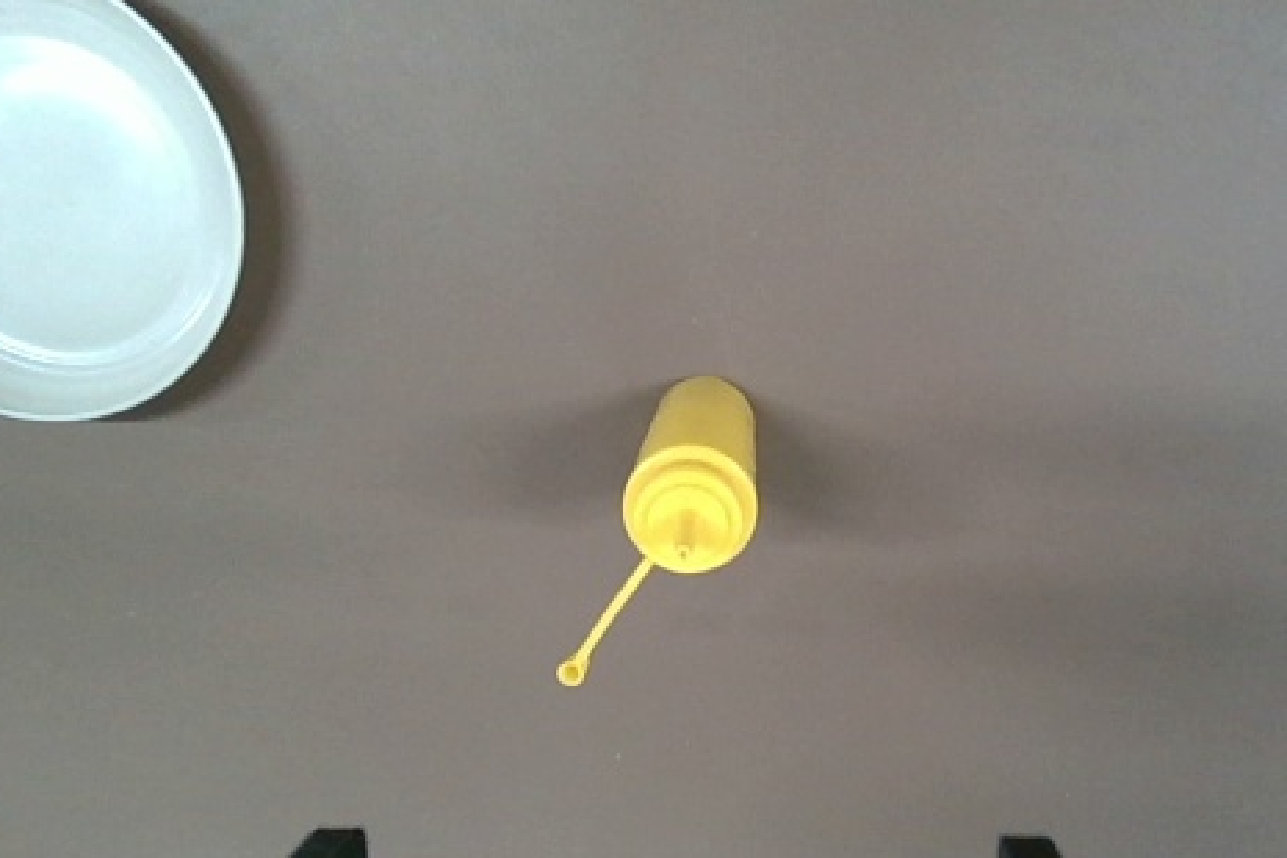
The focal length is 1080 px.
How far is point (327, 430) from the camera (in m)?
0.512
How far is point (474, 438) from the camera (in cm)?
51.1
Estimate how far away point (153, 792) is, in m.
0.565
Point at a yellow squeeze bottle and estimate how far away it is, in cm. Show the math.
Position in the image: (690, 485)
Edges: (626, 525), (727, 562)
Apparent size = √((727 - 626)² + (562 - 525)²) = 108 px
Physical size ≈ 3.7 cm
Distance from the camera = focal length · physical size / apparent size = 1080 · 3.7 / 108 = 37.0 cm
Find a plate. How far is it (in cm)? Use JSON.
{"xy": [56, 208], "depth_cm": 48.3}
